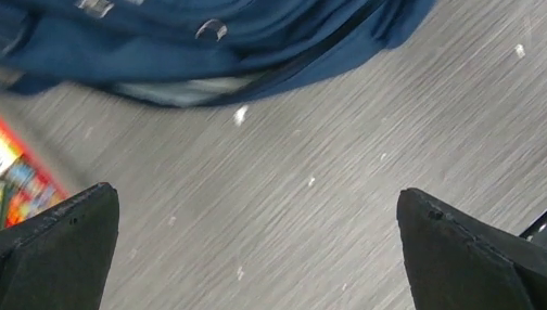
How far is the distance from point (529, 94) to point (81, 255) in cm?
29.4

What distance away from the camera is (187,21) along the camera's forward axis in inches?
8.67

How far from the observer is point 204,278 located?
1.041 ft

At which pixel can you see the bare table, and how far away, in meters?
(270,237), 0.315 meters

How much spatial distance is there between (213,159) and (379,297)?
5.85 inches

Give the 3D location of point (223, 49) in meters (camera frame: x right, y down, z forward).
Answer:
(-0.028, -0.058, 0.256)

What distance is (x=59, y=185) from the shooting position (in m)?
0.28

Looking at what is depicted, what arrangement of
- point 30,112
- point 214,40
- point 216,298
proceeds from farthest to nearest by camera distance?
point 216,298
point 30,112
point 214,40

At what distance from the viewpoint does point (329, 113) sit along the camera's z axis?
0.30m

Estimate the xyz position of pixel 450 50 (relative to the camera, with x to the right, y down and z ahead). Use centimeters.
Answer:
(11.4, -6.7, 30.0)

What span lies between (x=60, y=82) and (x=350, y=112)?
0.604 feet

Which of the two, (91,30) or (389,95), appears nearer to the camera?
(91,30)

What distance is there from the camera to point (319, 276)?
0.32 m

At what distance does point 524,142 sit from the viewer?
313 mm

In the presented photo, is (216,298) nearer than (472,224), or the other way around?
(472,224)

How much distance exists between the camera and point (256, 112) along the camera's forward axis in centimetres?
30.0

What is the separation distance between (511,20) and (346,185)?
150mm

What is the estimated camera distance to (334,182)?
31.1 centimetres
